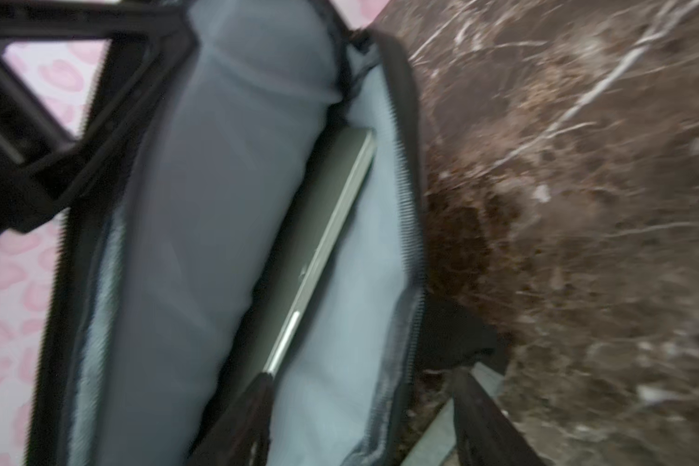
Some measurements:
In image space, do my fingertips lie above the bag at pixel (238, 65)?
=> No.
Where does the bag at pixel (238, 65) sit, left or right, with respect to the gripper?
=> left
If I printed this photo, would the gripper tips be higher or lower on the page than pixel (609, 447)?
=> Higher.
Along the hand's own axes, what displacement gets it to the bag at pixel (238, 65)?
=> 5.4 cm to the left / 8.1 cm up / 8.5 cm forward.
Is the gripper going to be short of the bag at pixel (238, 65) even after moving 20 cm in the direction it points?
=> No.
